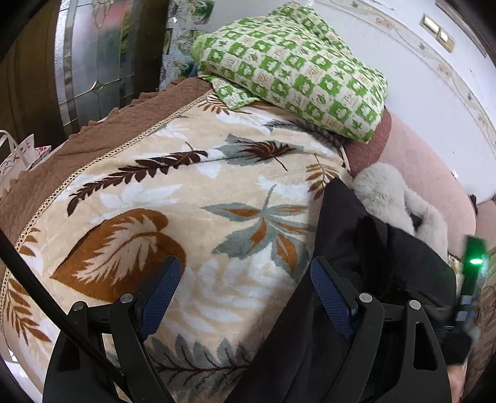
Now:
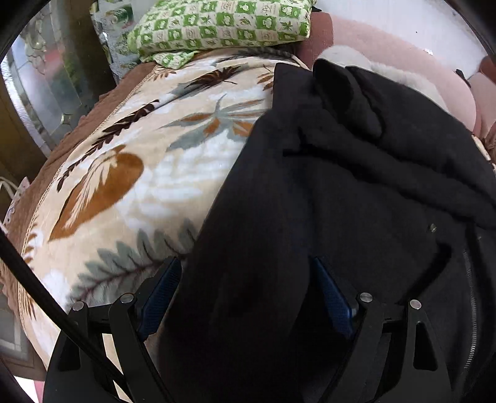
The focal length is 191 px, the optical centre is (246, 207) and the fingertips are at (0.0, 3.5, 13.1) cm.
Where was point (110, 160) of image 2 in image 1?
[149, 238]
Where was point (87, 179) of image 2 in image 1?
[115, 242]
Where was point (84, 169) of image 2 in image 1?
[106, 206]
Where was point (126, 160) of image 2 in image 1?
[168, 248]
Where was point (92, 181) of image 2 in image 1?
[125, 255]
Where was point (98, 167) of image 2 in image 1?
[133, 238]
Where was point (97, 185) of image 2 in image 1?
[131, 266]
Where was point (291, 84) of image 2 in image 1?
[341, 221]
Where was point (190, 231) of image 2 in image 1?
[227, 351]
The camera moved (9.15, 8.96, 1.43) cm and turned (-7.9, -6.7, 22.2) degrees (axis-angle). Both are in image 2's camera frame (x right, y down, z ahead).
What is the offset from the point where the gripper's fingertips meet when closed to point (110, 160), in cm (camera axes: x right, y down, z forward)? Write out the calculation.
Match in image 1: (149, 238)
Lens distortion: too large to triangulate
Depth ~ 16.9 cm
Right of the camera ~ -15.3 cm
Down from the camera ~ -5.2 cm
Offset = (right, down, depth) - fingertips = (-15.3, -5.2, 16.9) - (0.0, 3.5, 13.1) = (-15.3, -8.7, 3.8) cm
Between the fingers? no
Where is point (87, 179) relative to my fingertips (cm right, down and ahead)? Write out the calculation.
Match in image 1: (115, 242)
Lens distortion: too large to triangulate
Depth ~ 16.6 cm
Right of the camera ~ -18.9 cm
Down from the camera ~ -3.2 cm
Offset = (right, down, depth) - fingertips = (-18.9, -3.2, 16.6) - (0.0, 3.5, 13.1) = (-18.9, -6.7, 3.5) cm
Between the fingers? no
